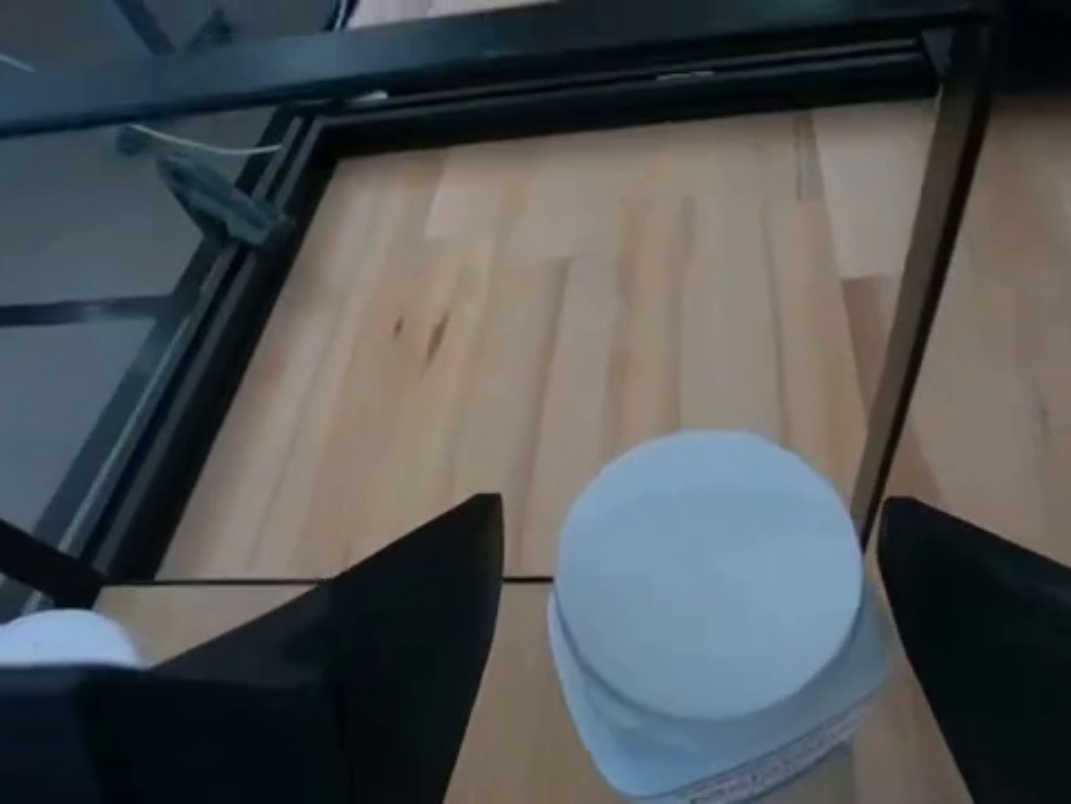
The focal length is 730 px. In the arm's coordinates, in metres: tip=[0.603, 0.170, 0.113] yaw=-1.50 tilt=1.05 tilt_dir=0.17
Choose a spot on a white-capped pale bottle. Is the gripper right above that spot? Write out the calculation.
White-capped pale bottle: pixel (708, 586)
Going straight down, the gripper lands at: (707, 534)
Gap right in the image ≈ 0.002 m
Gap up in the image ≈ -0.019 m
Image right, in the arm's axes = (cos(yaw), sin(yaw)) = (cos(-1.50), sin(-1.50)) = (0.071, -0.997)
Image up, in the arm's axes = (-sin(yaw), cos(yaw)) = (0.997, 0.071)
Move = gap right * image right + gap up * image up = 0.002 * (0.071, -0.997) + (-0.019) * (0.997, 0.071) = (-0.019, -0.003) m
Target = tip + move = (0.603, 0.170) + (-0.019, -0.003) = (0.584, 0.167) m
Length of the move = sqrt((-0.019)^2 + (-0.003)^2) = 0.019 m
Lined up (within 0.02 m)? 0.019 < 0.02, so yes
